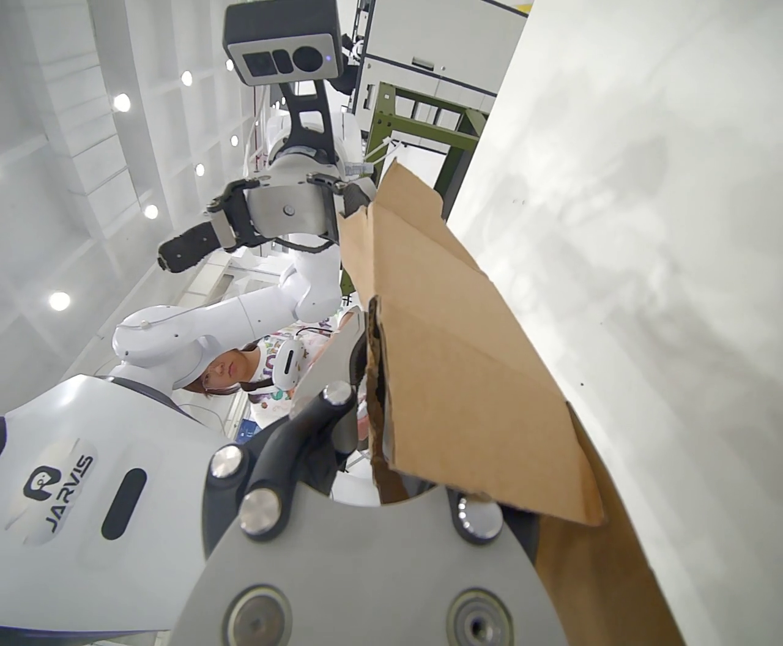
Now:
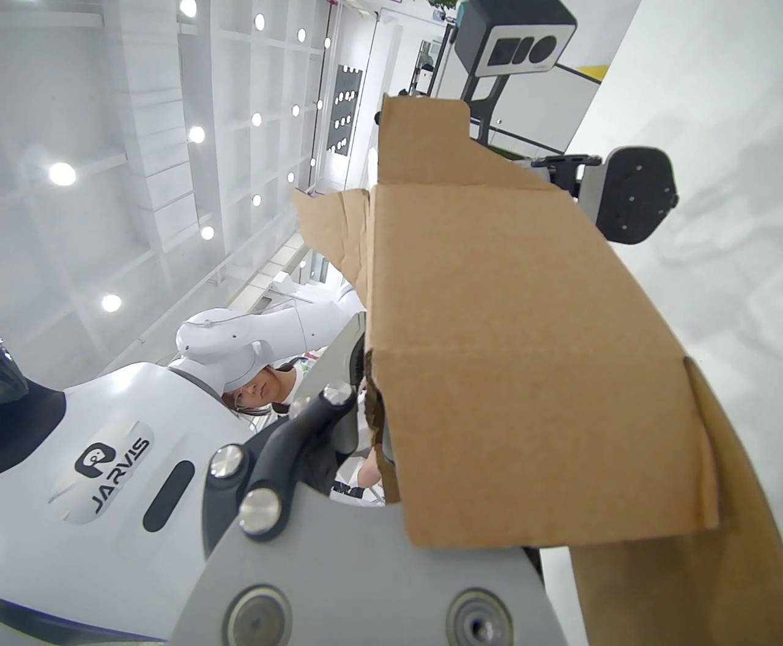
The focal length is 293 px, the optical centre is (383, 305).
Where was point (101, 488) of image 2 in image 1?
[53, 509]
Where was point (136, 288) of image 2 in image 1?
[83, 281]
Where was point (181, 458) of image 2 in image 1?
[130, 467]
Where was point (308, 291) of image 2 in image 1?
[271, 263]
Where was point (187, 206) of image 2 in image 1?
[123, 184]
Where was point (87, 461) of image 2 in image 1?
[34, 485]
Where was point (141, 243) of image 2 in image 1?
[79, 231]
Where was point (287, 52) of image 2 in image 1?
[213, 1]
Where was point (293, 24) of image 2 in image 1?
out of view
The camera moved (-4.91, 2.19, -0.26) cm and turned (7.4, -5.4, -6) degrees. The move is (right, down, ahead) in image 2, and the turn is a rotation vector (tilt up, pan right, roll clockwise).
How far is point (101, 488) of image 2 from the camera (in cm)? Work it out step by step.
Match in image 1: (53, 509)
Lens distortion: too large to triangulate
Depth ≈ 24.5 cm
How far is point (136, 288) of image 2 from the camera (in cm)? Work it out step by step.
Match in image 1: (83, 281)
Lens distortion: too large to triangulate
Depth ≈ 398.4 cm
